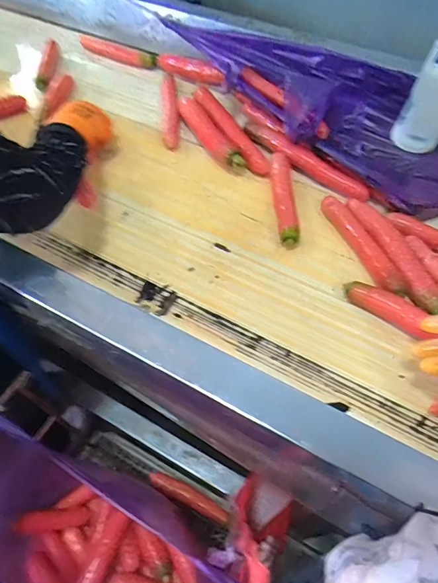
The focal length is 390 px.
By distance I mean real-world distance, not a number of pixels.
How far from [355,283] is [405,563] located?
17.29 inches

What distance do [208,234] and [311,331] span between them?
24.8 centimetres

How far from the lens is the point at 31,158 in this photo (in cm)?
48.8

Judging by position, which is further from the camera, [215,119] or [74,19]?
[74,19]

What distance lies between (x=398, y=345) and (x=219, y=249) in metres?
0.315

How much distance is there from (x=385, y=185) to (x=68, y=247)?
0.575 m

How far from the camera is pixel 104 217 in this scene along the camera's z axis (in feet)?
2.281

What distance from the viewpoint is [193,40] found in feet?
2.905

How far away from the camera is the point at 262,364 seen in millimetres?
536

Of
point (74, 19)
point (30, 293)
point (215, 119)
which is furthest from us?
point (74, 19)

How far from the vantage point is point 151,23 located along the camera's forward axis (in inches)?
37.51

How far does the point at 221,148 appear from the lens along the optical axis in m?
0.769

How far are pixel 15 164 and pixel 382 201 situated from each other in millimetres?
596

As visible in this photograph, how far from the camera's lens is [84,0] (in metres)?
1.044

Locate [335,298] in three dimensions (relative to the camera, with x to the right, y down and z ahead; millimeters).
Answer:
(182, 11, 607)

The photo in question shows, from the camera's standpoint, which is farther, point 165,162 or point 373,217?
point 165,162

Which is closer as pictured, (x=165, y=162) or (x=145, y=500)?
(x=145, y=500)

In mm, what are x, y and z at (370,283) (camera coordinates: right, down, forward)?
(239, -13, 613)

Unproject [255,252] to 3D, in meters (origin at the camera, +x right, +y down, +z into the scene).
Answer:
(0.061, -0.065, 0.654)

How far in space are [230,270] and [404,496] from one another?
39.3 centimetres

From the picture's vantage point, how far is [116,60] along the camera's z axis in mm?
992

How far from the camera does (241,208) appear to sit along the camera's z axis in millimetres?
718

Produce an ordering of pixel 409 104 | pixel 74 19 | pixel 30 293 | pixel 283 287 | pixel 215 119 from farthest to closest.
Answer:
pixel 74 19 → pixel 215 119 → pixel 409 104 → pixel 283 287 → pixel 30 293
